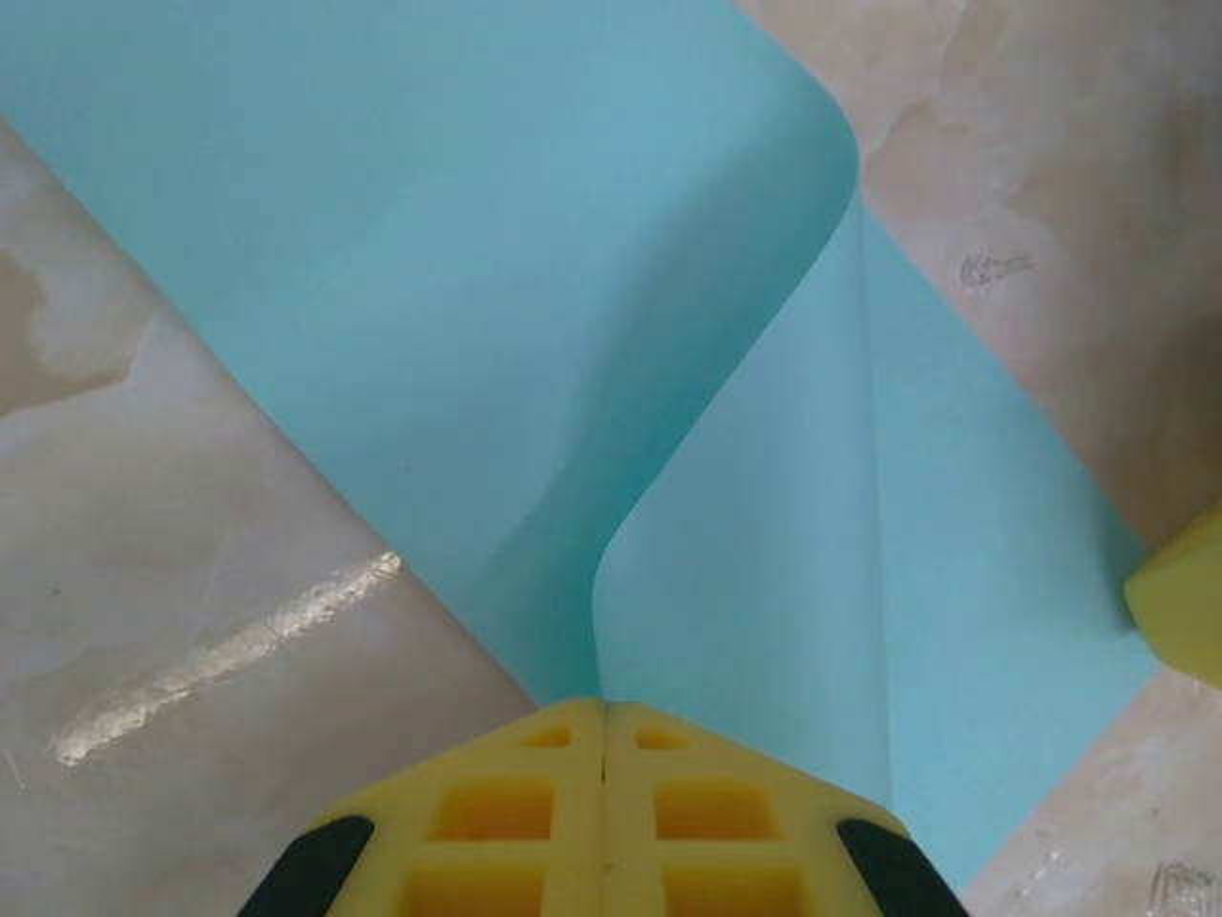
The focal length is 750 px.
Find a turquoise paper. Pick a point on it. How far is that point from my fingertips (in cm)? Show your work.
Where the fingertips would meet: pixel (605, 739), depth ≈ 9.4 cm
Turquoise paper: pixel (541, 262), depth ≈ 11.6 cm
Ahead = object depth - fingertip depth = 11.6 - 9.4 = 2.2 cm
Right of the fingertips ≈ -1.0 cm
Down from the fingertips ≈ -6.5 cm
Straight-line distance = sqrt(ahead^2 + right^2 + down^2) = sqrt(2.2^2 + (-1.0)^2 + (-6.5)^2) = 6.9 cm
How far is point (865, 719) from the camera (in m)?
0.121
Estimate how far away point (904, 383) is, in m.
0.125
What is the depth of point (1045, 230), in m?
0.131
